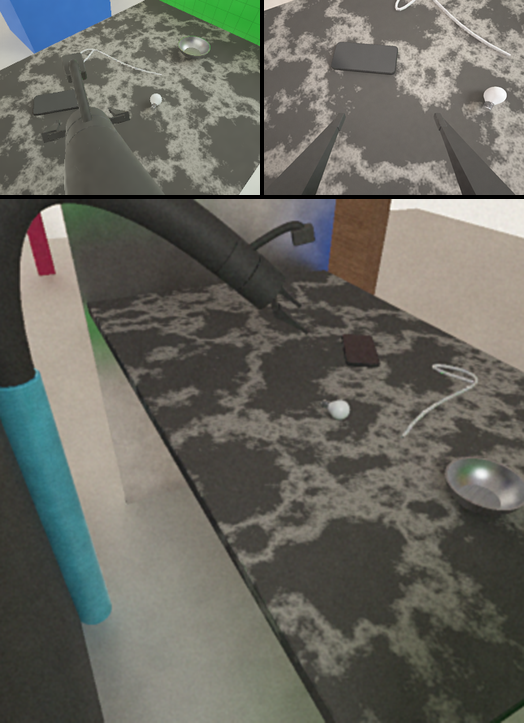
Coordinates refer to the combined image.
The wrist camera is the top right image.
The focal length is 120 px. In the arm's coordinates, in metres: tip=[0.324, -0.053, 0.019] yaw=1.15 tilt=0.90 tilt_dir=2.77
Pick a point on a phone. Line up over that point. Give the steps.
Phone: at (365, 58)
Going straight down, the gripper lands at: (393, 119)
Offset right in the picture: about -0.061 m
Offset up in the picture: about 0.132 m
Picture right, in the arm's axes = (cos(yaw), sin(yaw)) = (cos(1.15), sin(1.15)) = (0.408, 0.913)
Picture up, in the arm's axes = (-sin(yaw), cos(yaw)) = (-0.913, 0.408)
Move = offset right * picture right + offset up * picture up = -0.061 * (0.408, 0.913) + 0.132 * (-0.913, 0.408) = (-0.145, -0.002) m
Goal = tip + move = (0.324, -0.053) + (-0.145, -0.002) = (0.179, -0.055) m
Length of the move = sqrt((-0.145)^2 + (-0.002)^2) = 0.145 m
Lined up to begin with (within 0.02 m)? 0.145 >= 0.02, so no
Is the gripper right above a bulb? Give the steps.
Bulb: at (493, 97)
Going straight down, the gripper lands at: (393, 119)
Offset right in the picture: about 0.179 m
Offset up in the picture: about 0.036 m
Picture right, in the arm's axes = (cos(yaw), sin(yaw)) = (cos(1.15), sin(1.15)) = (0.408, 0.913)
Picture up, in the arm's axes = (-sin(yaw), cos(yaw)) = (-0.913, 0.408)
Move = offset right * picture right + offset up * picture up = 0.179 * (0.408, 0.913) + 0.036 * (-0.913, 0.408) = (0.040, 0.178) m
Goal = tip + move = (0.324, -0.053) + (0.040, 0.178) = (0.364, 0.125) m
Length of the move = sqrt(0.040^2 + 0.178^2) = 0.182 m
Lined up (within 0.02 m)? 0.182 >= 0.02, so no
